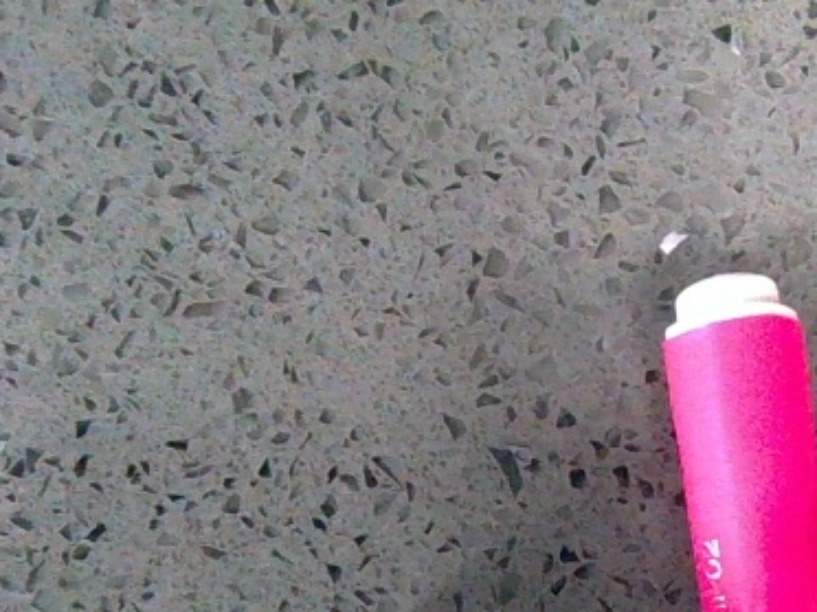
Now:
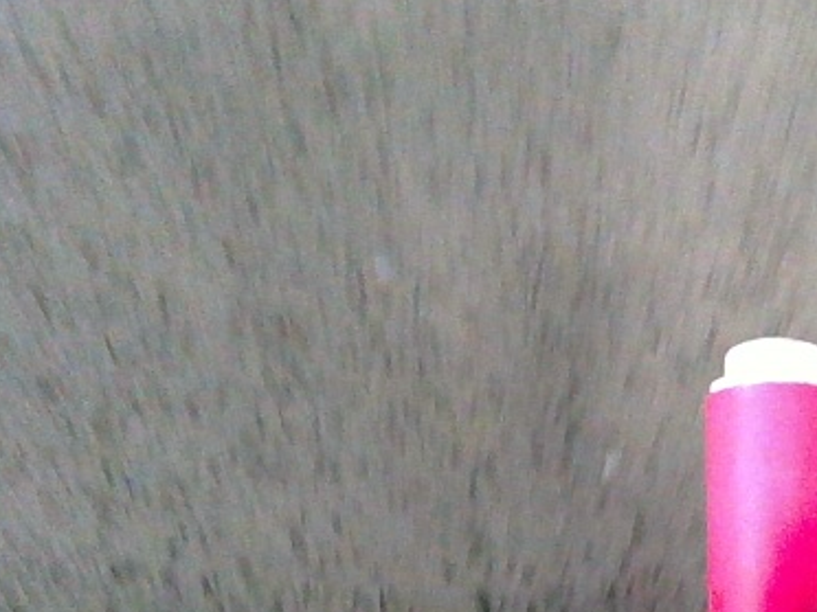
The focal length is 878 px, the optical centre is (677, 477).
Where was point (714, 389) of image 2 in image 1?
moved
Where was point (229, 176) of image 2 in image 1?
out of view
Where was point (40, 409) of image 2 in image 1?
out of view
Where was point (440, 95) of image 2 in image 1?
out of view
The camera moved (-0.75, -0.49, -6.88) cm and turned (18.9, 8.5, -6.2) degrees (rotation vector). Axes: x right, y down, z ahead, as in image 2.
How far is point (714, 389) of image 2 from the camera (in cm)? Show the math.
In image 1: it moved, so can't triangulate
Estimated depth: about 9.6 cm
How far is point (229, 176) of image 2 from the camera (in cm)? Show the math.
In image 1: out of view, so can't triangulate
Estimated depth: about 18.6 cm
